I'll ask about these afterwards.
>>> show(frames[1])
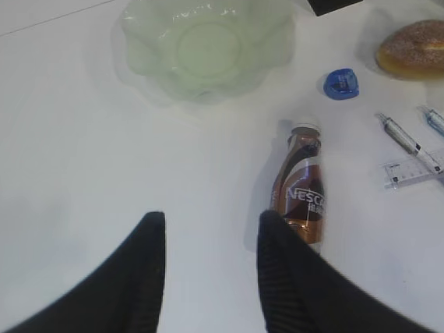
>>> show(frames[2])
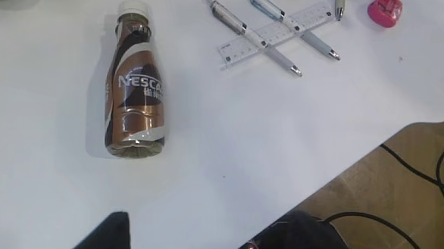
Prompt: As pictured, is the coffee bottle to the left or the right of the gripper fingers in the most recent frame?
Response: left

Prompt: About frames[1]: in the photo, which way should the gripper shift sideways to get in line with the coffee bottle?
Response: right

